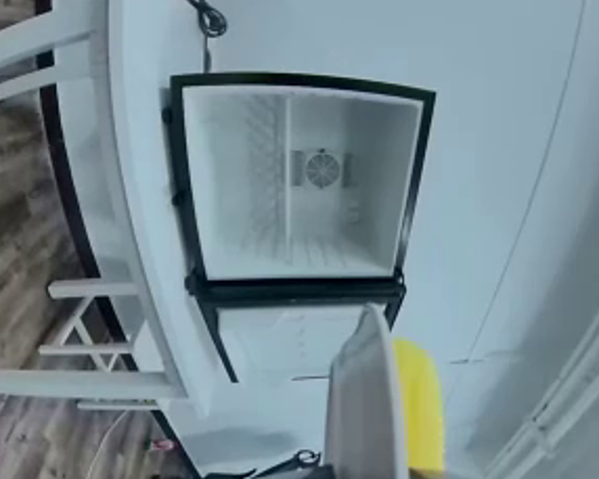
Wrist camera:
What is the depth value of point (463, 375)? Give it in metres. Roughly 1.879 m from the viewpoint.
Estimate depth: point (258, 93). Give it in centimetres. It's 56.5 cm away.
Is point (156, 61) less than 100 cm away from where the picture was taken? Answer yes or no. Yes.
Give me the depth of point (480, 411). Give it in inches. Around 82.8 in.
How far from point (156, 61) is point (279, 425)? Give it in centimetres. Somewhere around 215.6 cm.
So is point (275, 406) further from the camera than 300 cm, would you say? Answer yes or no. No.
